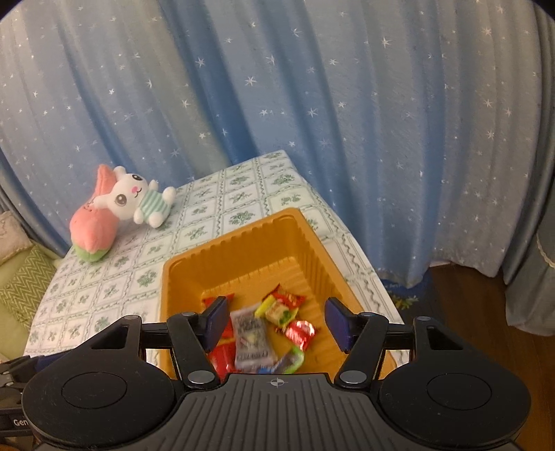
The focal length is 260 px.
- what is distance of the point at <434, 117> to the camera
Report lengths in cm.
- Looks like 59.5cm.
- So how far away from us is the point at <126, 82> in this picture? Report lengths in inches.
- I'd estimate 23.3in.
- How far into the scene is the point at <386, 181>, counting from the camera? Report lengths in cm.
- About 76.1cm from the camera.
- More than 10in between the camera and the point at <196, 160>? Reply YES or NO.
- YES
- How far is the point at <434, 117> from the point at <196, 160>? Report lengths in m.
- I'd say 0.712m.
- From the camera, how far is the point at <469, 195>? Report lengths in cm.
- I'd estimate 79.4cm.
